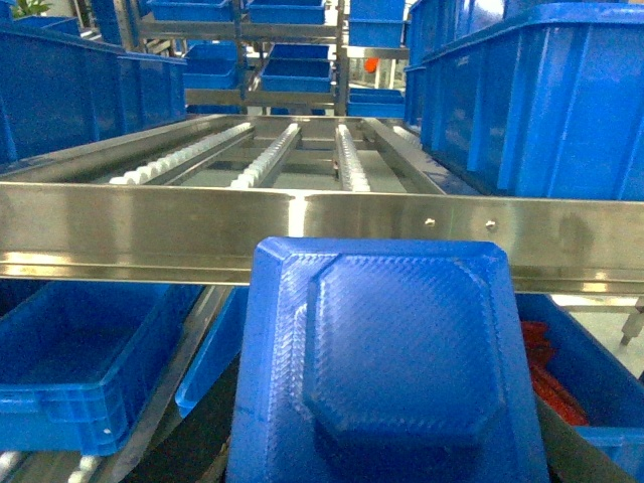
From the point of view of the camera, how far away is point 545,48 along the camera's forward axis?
33.3 cm

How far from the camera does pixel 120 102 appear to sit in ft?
2.53

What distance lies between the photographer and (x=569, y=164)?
0.37 metres

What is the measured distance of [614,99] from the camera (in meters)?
0.35

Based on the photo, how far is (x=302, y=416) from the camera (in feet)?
0.20

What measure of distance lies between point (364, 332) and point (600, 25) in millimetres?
387

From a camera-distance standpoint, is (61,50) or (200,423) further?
(61,50)

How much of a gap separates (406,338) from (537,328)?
1.06 meters

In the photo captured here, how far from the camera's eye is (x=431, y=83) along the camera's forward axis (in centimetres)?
70.5

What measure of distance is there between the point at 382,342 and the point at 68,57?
0.76 metres

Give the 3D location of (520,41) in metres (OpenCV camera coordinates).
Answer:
(0.167, -0.185, 0.357)

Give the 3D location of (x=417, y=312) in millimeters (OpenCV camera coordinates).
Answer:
(13, 10, 64)

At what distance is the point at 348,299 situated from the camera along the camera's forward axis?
6.4cm

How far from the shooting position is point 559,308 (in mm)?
975

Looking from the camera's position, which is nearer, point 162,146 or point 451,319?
point 451,319

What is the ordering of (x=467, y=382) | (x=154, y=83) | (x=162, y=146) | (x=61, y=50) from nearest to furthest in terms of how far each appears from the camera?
(x=467, y=382), (x=61, y=50), (x=162, y=146), (x=154, y=83)

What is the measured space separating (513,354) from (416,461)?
22mm

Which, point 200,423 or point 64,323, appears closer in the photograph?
point 200,423

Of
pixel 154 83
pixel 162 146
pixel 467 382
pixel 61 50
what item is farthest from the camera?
pixel 154 83

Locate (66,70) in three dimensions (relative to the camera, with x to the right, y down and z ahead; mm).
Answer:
(-403, -275, 619)

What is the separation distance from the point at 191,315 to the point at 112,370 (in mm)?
471

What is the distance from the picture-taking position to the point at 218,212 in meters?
0.38
